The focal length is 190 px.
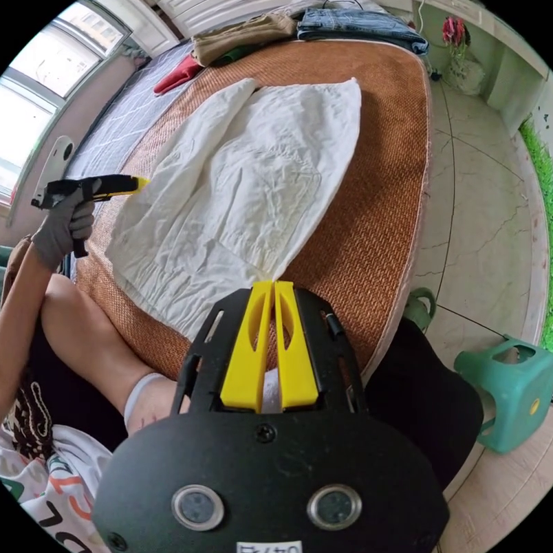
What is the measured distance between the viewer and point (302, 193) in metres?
0.18

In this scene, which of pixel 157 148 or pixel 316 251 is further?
pixel 157 148

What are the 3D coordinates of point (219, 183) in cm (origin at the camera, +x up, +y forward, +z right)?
(10.7, 20.5, -6.5)

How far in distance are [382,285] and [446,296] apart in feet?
2.10

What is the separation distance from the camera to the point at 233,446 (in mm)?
39

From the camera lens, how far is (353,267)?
0.557ft

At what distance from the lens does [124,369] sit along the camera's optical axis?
0.20 meters

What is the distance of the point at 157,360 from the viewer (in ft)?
0.73

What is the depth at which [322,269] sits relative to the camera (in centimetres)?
17.7

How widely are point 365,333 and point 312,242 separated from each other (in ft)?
0.32

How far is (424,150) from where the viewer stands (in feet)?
0.57

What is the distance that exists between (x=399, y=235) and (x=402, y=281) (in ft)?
0.15

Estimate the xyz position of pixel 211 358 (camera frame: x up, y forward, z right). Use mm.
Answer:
(-32, 70, -26)

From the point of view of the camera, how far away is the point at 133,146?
40.1 cm

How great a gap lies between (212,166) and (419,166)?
9.94 inches

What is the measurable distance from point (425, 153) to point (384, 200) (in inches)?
4.29

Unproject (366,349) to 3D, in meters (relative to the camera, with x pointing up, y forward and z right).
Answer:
(-0.062, 0.148, 0.077)

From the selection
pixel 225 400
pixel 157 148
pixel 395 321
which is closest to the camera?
pixel 225 400

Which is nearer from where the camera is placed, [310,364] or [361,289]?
[310,364]

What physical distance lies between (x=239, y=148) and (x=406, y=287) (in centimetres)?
24.0

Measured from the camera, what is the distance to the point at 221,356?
71mm

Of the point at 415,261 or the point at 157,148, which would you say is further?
the point at 157,148

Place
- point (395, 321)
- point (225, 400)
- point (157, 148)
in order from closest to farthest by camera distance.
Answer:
1. point (225, 400)
2. point (395, 321)
3. point (157, 148)
